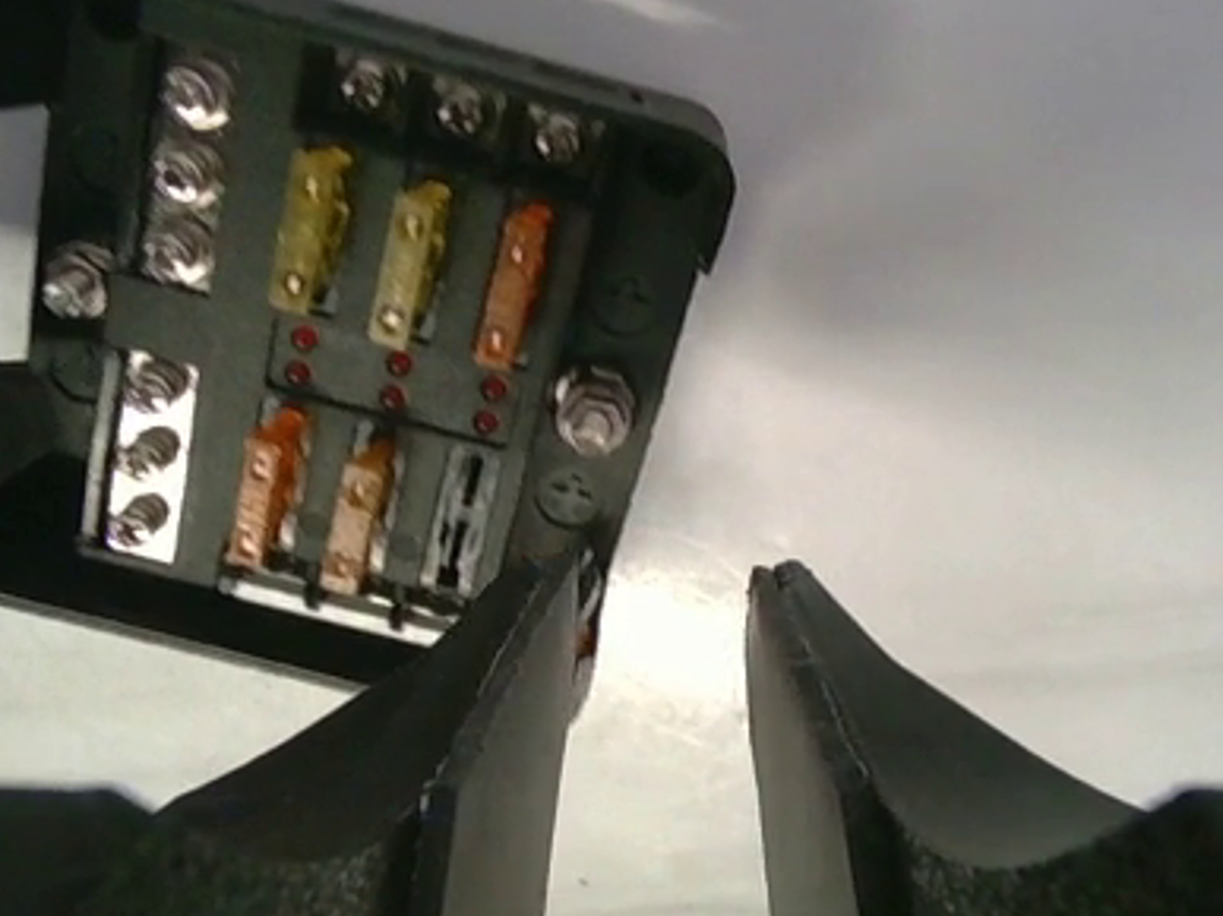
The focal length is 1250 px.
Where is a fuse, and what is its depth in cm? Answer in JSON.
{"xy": [415, 235], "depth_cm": 14.9}
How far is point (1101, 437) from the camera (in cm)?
18.8
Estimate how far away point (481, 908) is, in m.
0.08
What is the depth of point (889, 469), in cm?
19.1
